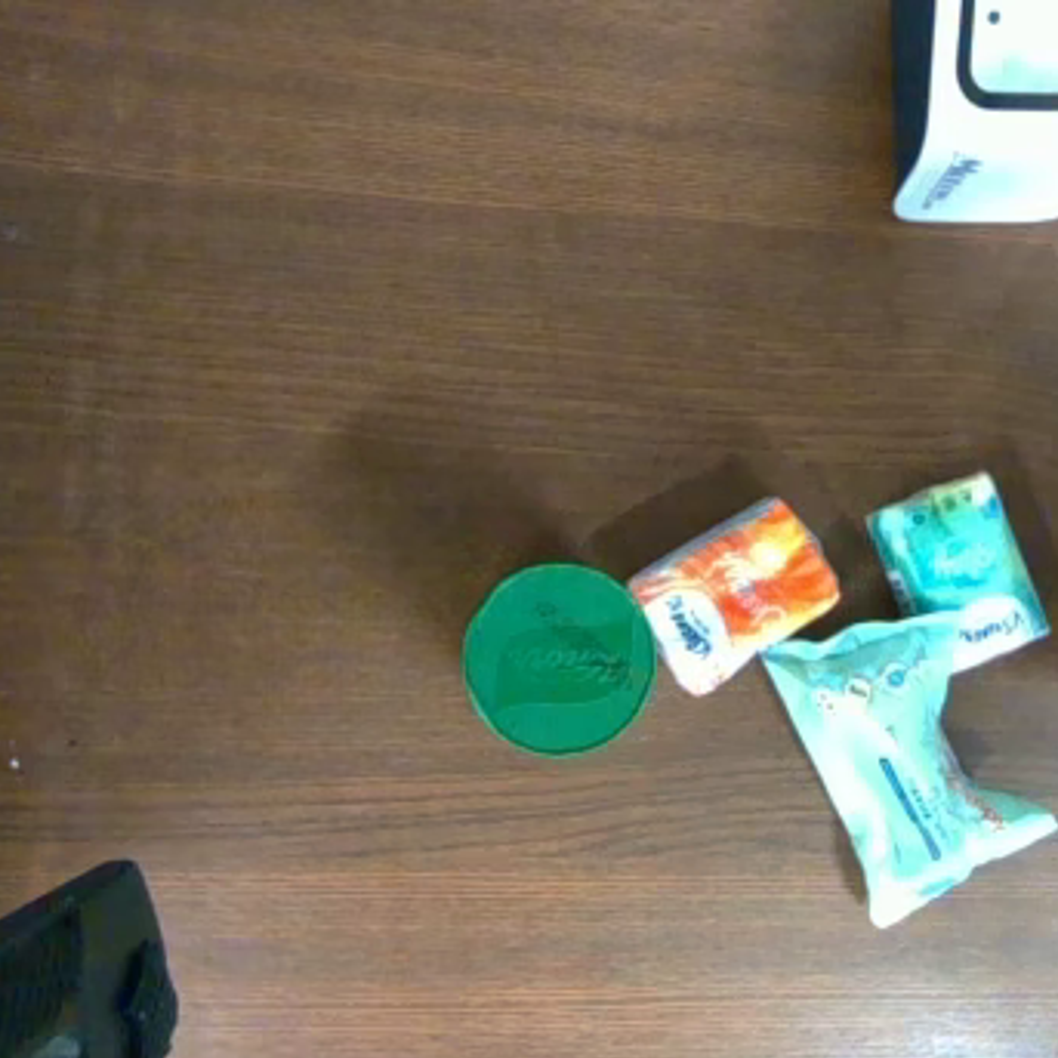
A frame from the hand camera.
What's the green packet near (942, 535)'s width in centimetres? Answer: 5.5 cm
